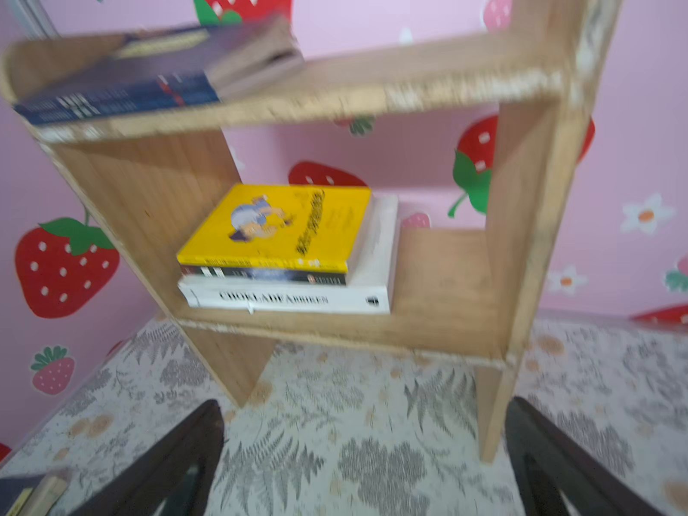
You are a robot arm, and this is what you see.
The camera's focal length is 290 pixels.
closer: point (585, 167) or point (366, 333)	Point (366, 333).
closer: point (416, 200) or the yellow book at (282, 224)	The yellow book at (282, 224).
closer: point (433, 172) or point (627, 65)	Point (627, 65).
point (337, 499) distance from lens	0.382 meters.
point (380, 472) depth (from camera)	0.392 meters.
